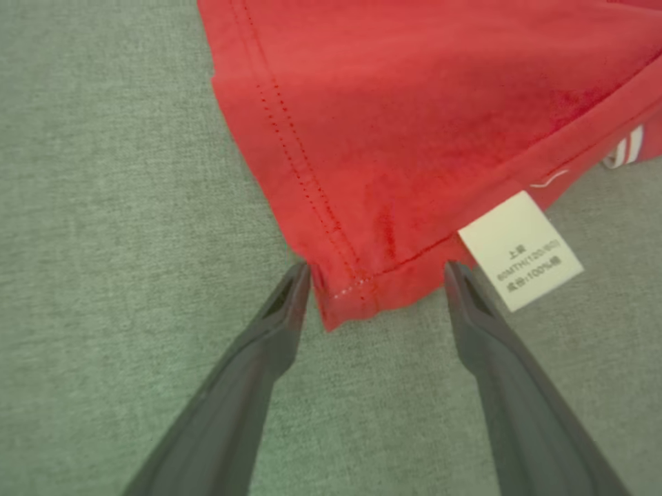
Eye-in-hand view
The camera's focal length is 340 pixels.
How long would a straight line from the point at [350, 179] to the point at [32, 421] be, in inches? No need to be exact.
5 inches
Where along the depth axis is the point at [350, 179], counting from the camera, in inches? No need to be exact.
5 inches
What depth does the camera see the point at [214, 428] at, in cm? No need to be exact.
6 centimeters
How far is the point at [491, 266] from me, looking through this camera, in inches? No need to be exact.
4 inches
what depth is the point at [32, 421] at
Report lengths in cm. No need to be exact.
11 centimeters
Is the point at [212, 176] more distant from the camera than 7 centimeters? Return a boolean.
true
